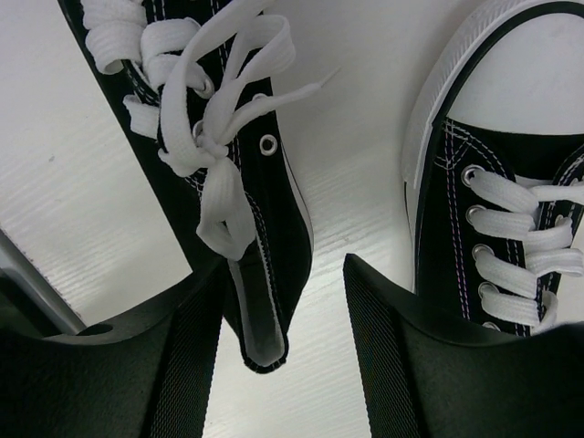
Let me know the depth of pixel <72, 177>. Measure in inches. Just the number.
7.6
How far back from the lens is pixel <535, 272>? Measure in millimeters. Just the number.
143
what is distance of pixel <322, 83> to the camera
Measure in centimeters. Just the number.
17.5
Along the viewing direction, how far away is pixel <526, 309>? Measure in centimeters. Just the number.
13.8
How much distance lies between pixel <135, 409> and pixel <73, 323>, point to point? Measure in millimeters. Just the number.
201
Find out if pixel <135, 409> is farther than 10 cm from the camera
No.
